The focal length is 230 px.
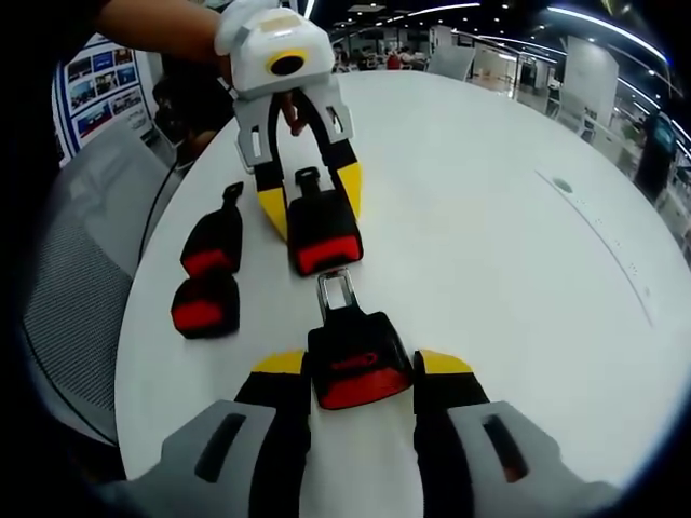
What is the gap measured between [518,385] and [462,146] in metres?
0.33

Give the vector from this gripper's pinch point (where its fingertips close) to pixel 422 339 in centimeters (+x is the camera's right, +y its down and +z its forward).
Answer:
(4.0, -0.9, 0.5)

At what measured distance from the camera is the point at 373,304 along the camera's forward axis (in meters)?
0.15

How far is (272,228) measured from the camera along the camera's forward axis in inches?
8.26

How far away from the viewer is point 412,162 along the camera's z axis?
269mm

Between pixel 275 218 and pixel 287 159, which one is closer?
pixel 275 218

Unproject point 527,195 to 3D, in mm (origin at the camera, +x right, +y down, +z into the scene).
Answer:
(215, -71, 213)

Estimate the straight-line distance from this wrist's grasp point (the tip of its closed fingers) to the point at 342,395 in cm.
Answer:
3.2

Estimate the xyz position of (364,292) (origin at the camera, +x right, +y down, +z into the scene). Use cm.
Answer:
(0.8, 2.7, 15.6)

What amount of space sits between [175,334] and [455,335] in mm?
216

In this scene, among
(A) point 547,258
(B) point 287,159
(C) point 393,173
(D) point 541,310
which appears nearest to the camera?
(D) point 541,310

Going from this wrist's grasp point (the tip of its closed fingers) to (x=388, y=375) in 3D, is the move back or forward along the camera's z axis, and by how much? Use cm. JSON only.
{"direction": "back", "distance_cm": 2.7}

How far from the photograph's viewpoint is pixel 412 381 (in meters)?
0.10

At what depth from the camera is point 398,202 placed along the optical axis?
0.22m

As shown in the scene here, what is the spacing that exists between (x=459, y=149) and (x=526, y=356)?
0.29 m

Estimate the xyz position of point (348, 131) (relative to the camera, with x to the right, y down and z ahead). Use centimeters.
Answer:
(-0.3, -10.1, 16.9)

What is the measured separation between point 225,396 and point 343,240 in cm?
13.7

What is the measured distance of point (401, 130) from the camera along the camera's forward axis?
350 mm

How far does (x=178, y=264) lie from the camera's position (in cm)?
19.3

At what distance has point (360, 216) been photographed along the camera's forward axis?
0.683 feet

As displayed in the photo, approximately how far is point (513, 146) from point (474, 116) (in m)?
0.18

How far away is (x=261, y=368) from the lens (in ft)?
0.27

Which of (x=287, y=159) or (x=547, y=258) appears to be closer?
(x=547, y=258)

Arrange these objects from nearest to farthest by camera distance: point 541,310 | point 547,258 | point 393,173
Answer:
point 541,310 < point 547,258 < point 393,173

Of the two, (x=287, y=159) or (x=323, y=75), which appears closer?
(x=323, y=75)

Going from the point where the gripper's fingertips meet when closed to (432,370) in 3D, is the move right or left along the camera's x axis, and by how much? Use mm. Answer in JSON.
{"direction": "right", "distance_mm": 30}

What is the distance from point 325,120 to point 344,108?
0.02m
